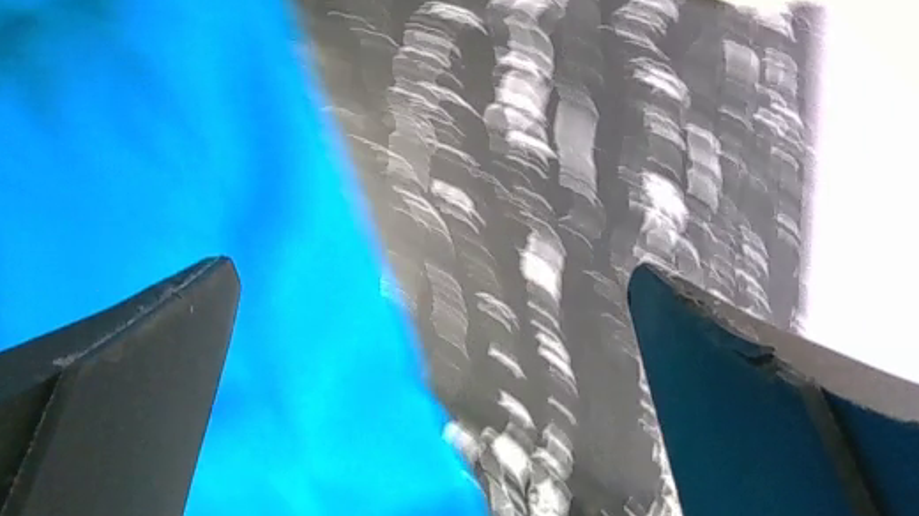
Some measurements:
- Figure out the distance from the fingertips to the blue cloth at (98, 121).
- 11.6 cm
